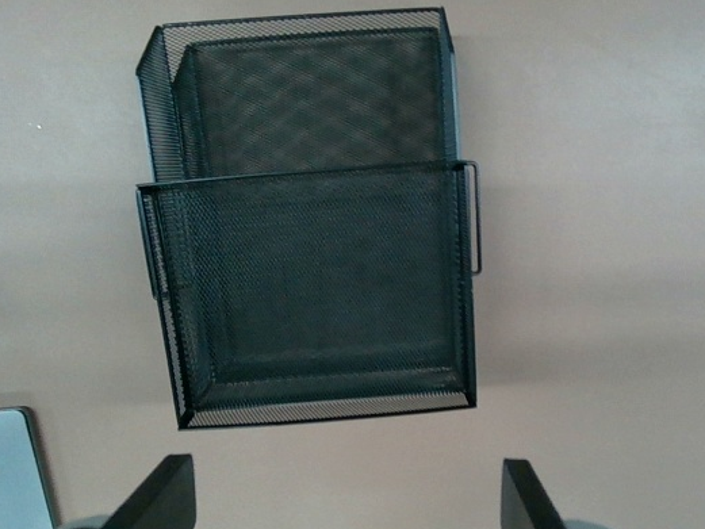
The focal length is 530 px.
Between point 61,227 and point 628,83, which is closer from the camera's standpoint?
point 628,83

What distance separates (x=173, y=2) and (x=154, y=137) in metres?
0.183

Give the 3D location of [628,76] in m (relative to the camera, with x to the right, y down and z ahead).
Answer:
(0.280, -0.191, 0.516)

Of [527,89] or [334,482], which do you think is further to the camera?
[334,482]

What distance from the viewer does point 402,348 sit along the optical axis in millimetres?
537

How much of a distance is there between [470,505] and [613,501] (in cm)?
17.2

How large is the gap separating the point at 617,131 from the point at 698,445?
0.376 m

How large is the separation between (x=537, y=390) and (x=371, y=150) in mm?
321

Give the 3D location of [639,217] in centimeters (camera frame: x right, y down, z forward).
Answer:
(30.6, -5.0, 53.8)

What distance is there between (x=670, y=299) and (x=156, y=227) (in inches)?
20.59

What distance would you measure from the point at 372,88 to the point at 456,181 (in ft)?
0.563

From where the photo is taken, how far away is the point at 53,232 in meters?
0.566

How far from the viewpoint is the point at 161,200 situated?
1.375 feet

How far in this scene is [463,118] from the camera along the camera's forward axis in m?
0.531

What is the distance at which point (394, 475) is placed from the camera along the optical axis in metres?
0.596

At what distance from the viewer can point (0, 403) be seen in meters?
0.599

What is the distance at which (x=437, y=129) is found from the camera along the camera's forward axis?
53.1 cm

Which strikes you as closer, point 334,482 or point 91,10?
point 91,10

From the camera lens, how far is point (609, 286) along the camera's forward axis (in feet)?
1.806

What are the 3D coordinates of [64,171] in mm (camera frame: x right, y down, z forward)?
(-294, -95, 556)

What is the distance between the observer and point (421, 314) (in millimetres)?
526
